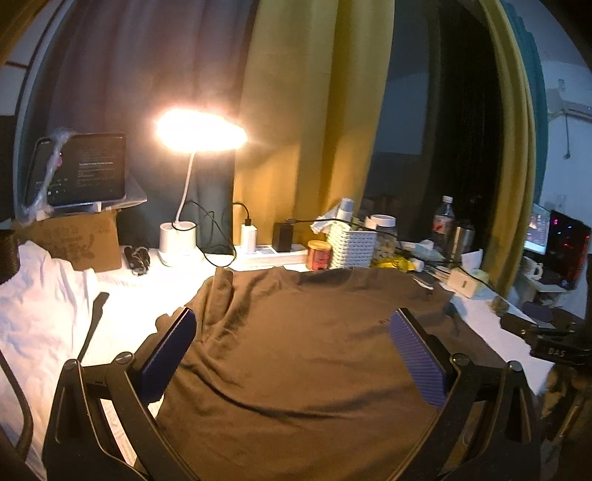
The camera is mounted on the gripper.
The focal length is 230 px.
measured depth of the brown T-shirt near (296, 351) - 11 inches
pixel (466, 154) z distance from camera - 31 inches
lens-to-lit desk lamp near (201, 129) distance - 13 inches
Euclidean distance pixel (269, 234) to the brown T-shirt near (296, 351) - 13 inches
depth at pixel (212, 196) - 20 inches
